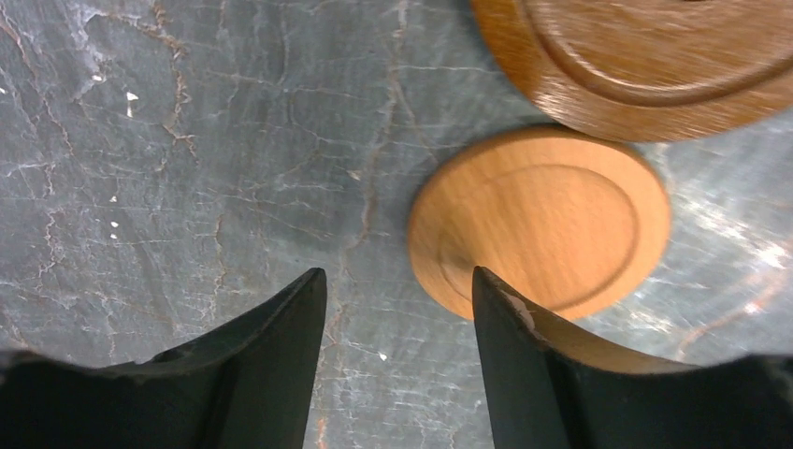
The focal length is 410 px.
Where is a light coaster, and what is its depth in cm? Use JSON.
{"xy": [553, 220], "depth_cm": 13.7}
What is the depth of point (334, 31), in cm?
11.1
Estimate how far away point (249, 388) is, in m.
0.073
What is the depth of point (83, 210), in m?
0.158
